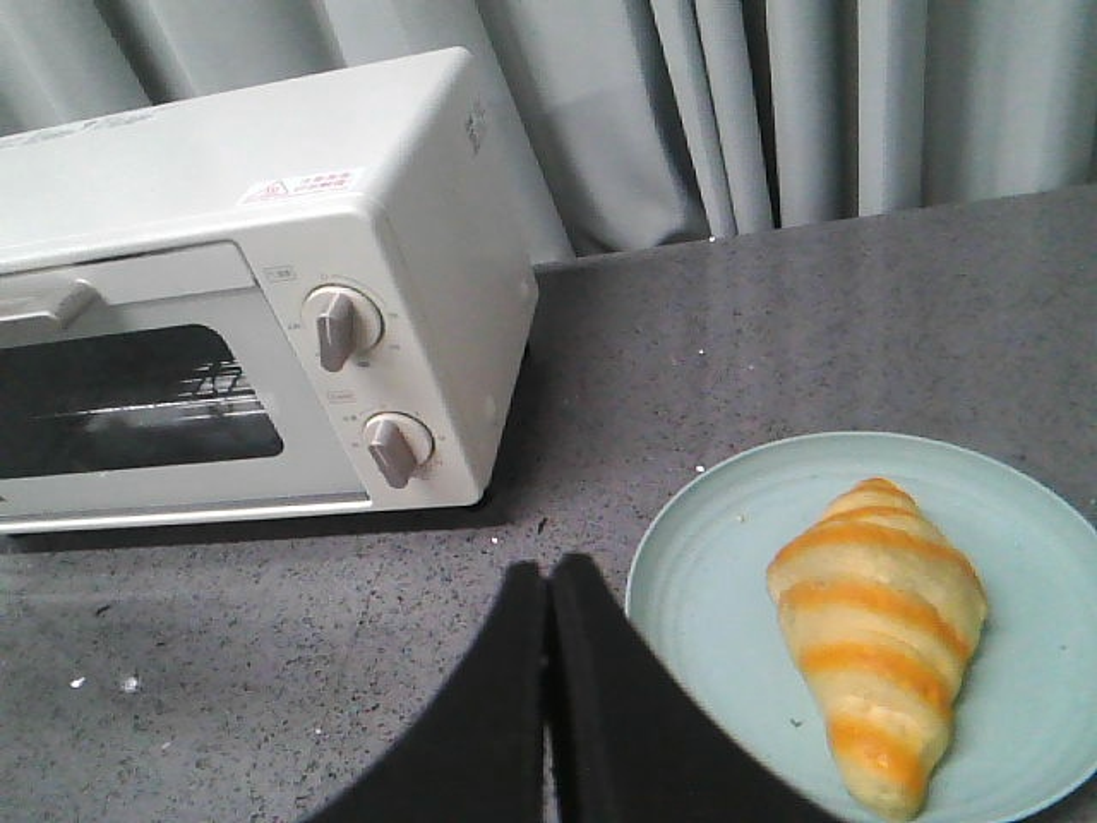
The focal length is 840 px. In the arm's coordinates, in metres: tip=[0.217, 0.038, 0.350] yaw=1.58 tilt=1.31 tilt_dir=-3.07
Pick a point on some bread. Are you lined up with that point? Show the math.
Bread: at (880, 633)
Going straight down, the gripper lands: below the image
Offset right in the image ≈ 0.075 m
Offset up in the image ≈ 0.127 m
Image right, in the arm's axes = (cos(yaw), sin(yaw)) = (cos(1.58), sin(1.58)) = (-0.009, 1.000)
Image up, in the arm's axes = (-sin(yaw), cos(yaw)) = (-1.000, -0.009)
Move = offset right × image right + offset up × image up = 0.075 × (-0.009, 1.000) + 0.127 × (-1.000, -0.009) = (-0.128, 0.074) m
Target = tip + move = (0.217, 0.038) + (-0.128, 0.074) = (0.089, 0.112) m
Distance to move = √((-0.128)² + 0.074²) = 0.148 m
Lined up (within 0.02 m)? 0.148 ≥ 0.02, so no
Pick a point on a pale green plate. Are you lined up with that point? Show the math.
Pale green plate: at (720, 583)
Going straight down, the gripper lands: below the image
Offset right in the image ≈ 0.022 m
Offset up in the image ≈ 0.194 m
Image right, in the arm's axes = (cos(yaw), sin(yaw)) = (cos(1.58), sin(1.58)) = (-0.009, 1.000)
Image up, in the arm's axes = (-sin(yaw), cos(yaw)) = (-1.000, -0.009)
Move = offset right × image right + offset up × image up = 0.022 × (-0.009, 1.000) + 0.194 × (-1.000, -0.009) = (-0.194, 0.020) m
Target = tip + move = (0.217, 0.038) + (-0.194, 0.020) = (0.023, 0.058) m
Distance to move = √((-0.194)² + 0.020²) = 0.195 m
Lined up (within 0.02 m)? 0.195 ≥ 0.02, so no
